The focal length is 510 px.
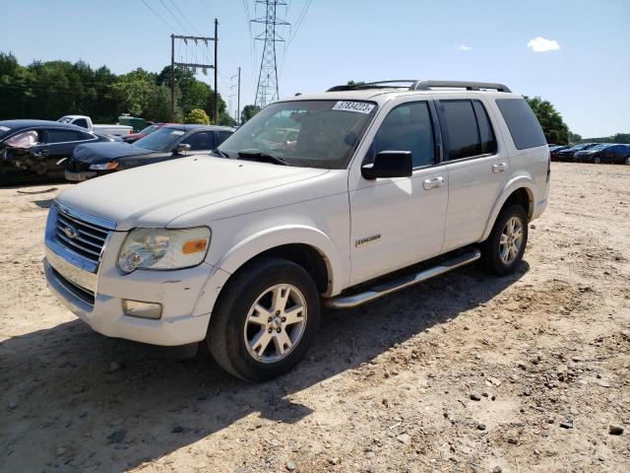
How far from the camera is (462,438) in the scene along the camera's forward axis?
291cm

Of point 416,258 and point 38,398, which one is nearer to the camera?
point 38,398

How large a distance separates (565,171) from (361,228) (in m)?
22.4

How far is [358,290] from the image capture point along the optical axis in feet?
14.0

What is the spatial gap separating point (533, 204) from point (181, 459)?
4.73m

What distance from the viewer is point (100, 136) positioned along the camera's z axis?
1287 cm

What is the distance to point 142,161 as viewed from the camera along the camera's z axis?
9.14 m

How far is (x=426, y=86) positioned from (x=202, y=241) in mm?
2844

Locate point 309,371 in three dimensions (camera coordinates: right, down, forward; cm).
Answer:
(-4, 97, 364)

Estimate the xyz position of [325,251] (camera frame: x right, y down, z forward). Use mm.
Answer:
(72, 106, 3510)

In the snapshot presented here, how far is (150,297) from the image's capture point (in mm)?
2873

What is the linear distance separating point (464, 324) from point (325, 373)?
1.57m

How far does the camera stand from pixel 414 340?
13.8ft

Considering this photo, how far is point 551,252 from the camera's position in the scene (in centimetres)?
680

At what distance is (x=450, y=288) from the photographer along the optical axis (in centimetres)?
541

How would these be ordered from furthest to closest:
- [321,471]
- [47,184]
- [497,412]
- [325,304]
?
[47,184] > [325,304] > [497,412] > [321,471]

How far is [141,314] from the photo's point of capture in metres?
2.93

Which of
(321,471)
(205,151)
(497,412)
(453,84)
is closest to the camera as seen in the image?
(321,471)

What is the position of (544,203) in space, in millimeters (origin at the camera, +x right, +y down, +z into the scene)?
(2763, -396, 6074)

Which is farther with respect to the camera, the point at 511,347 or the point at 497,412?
the point at 511,347

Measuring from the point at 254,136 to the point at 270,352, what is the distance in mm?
1981

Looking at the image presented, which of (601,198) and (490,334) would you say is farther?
(601,198)

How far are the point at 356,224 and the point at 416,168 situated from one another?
0.90 metres
